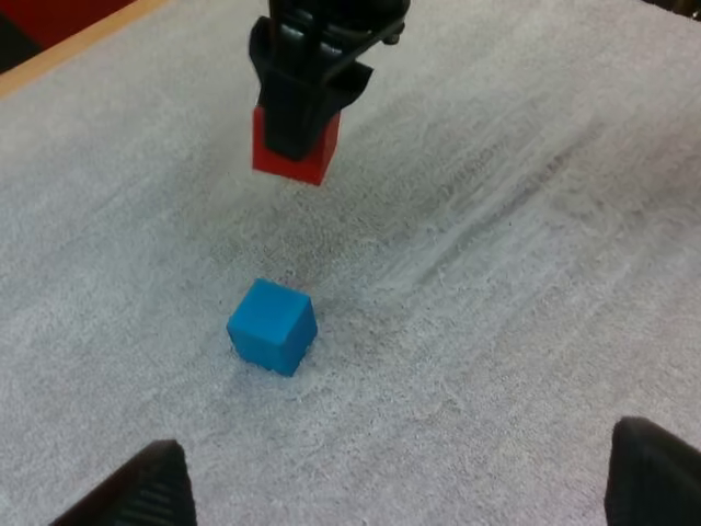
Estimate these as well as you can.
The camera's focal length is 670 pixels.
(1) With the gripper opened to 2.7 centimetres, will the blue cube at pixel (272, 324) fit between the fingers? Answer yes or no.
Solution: No.
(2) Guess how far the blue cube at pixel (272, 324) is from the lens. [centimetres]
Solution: Its depth is about 40.8 centimetres.
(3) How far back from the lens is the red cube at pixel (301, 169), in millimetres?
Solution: Around 356 millimetres.
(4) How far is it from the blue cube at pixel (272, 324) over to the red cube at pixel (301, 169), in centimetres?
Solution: 10.4 centimetres
